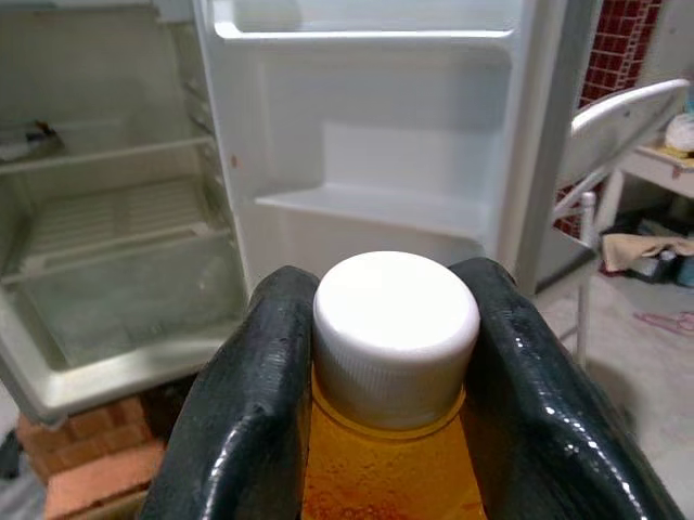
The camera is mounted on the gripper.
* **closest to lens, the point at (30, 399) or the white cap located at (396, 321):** The white cap located at (396, 321).
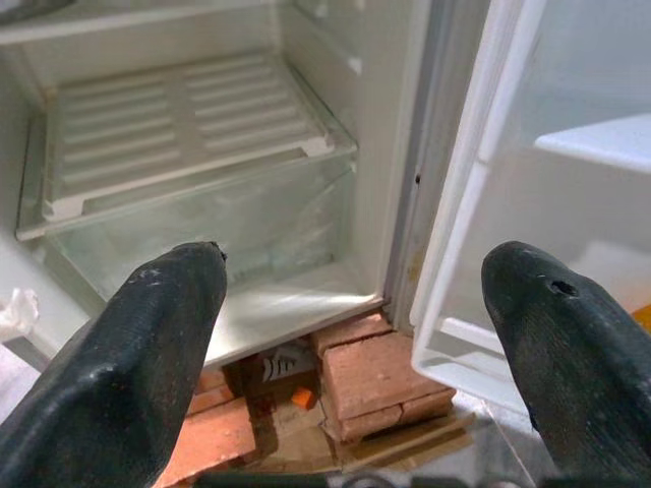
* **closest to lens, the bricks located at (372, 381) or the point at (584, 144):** The point at (584, 144).
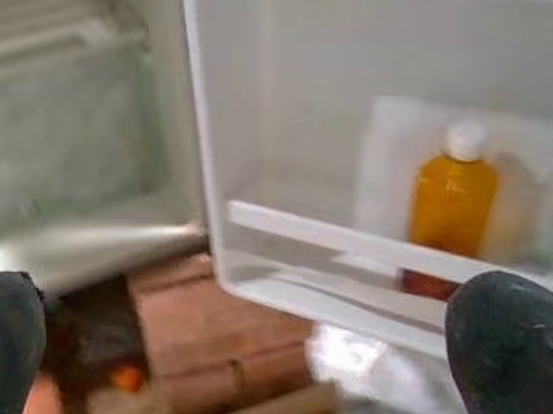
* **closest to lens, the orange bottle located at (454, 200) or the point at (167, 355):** The orange bottle located at (454, 200).
